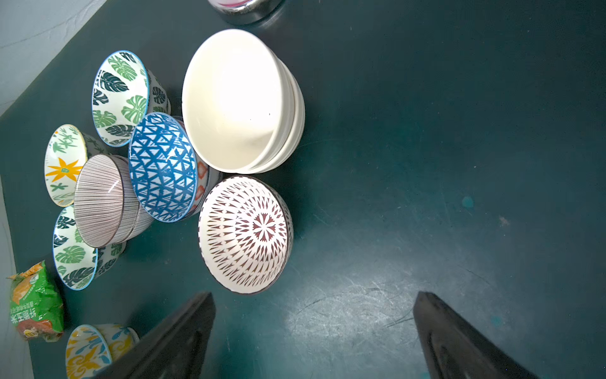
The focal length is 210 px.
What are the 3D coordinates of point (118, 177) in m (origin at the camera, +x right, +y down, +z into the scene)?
(-0.289, -0.012, 0.326)

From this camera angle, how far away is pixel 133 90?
34.1 cm

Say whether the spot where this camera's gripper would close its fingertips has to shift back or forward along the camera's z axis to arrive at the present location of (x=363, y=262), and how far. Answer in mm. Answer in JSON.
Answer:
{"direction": "forward", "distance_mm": 143}

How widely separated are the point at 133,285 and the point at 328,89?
0.43 m

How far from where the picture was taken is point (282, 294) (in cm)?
27.0

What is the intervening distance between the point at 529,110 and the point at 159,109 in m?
0.43

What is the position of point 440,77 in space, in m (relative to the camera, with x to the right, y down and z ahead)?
(0.136, -0.103, 0.217)

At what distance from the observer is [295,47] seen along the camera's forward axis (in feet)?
0.88

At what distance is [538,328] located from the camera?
18.9cm

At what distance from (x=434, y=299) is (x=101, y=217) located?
41.9cm

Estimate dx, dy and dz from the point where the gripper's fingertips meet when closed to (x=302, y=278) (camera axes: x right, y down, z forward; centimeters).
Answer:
(-0.5, 5.5, 16.7)

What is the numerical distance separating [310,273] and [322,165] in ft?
0.41

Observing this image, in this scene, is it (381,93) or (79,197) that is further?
(79,197)

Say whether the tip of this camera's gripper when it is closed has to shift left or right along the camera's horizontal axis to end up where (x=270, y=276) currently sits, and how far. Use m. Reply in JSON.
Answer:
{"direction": "left", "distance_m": 0.036}

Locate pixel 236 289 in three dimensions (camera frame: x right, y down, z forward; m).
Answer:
(-0.070, 0.097, 0.214)

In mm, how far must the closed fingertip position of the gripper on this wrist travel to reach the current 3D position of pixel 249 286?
141

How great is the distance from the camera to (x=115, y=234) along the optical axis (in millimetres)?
268

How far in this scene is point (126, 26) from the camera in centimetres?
37.4

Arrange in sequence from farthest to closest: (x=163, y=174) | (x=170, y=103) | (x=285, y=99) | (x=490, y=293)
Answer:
(x=170, y=103)
(x=163, y=174)
(x=490, y=293)
(x=285, y=99)

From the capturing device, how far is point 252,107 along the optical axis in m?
0.25

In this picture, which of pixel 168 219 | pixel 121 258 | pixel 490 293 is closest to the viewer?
pixel 490 293

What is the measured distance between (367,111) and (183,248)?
320 millimetres

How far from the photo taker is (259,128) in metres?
0.25

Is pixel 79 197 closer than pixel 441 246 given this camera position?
No

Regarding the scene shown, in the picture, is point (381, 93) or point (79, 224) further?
point (79, 224)

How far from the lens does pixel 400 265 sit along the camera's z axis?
0.23m
